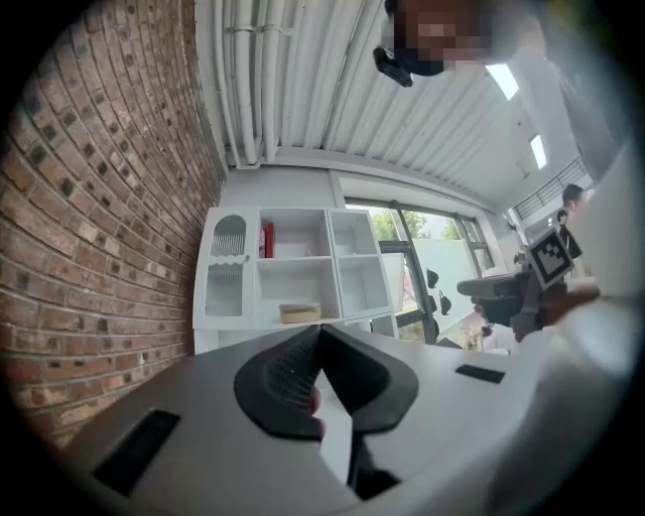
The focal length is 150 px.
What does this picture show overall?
A fisheye view of a room with black gripper jaws in front, a brick wall on the left, a white shelving unit, large windows and people on the right.
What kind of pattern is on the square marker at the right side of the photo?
A black-and-white blocky pattern
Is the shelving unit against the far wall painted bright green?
No, it's white
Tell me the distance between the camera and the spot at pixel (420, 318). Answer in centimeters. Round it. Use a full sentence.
The range from the camera to the spot at pixel (420, 318) is 140 centimeters.
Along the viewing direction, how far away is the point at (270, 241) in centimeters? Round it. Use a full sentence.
The camera is separated from the point at (270, 241) by 84 centimeters.
